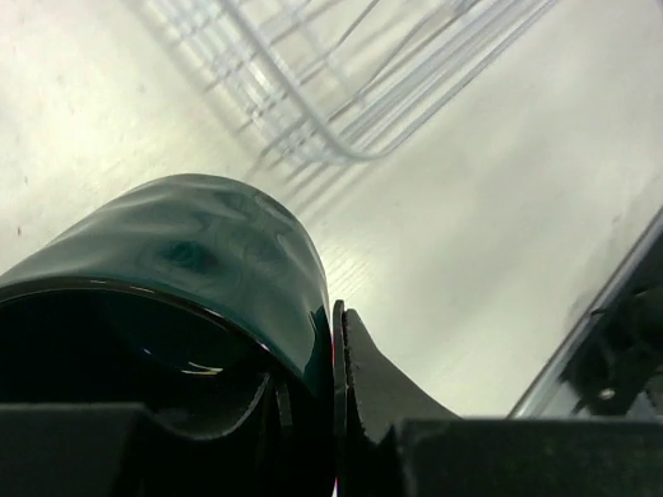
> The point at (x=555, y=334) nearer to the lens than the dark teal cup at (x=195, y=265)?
nope
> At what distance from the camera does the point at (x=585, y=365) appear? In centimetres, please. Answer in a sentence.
The depth of the point at (x=585, y=365) is 39.6 cm.
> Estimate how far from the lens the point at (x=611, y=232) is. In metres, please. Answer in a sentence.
Seen from the camera, the point at (x=611, y=232) lies at a depth of 0.432 m.
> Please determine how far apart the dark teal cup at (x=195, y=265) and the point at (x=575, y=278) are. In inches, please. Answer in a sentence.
A straight line from the dark teal cup at (x=195, y=265) to the point at (x=575, y=278) would be 15.5 in long.
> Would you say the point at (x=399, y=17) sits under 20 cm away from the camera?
nope
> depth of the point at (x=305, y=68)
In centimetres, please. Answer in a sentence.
The distance between the lens and the point at (x=305, y=68) is 32.4 cm.
